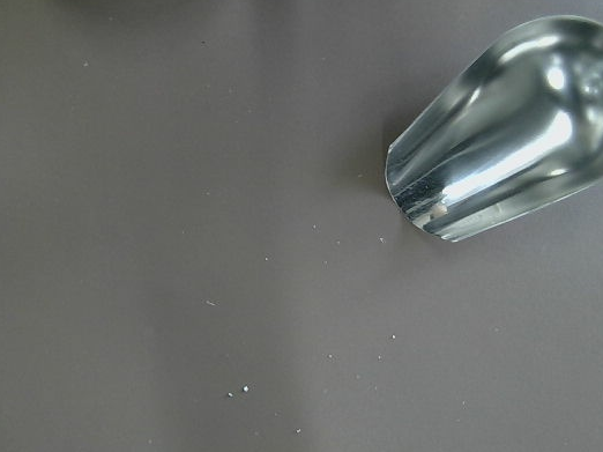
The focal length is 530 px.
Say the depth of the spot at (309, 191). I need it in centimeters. 34.2 centimeters
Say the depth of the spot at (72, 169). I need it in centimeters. 34.9 centimeters
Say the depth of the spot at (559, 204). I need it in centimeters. 33.3 centimeters
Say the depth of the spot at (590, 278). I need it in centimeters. 33.5 centimeters
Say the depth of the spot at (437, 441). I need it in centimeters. 34.7 centimeters
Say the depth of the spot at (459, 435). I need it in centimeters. 34.6 centimeters
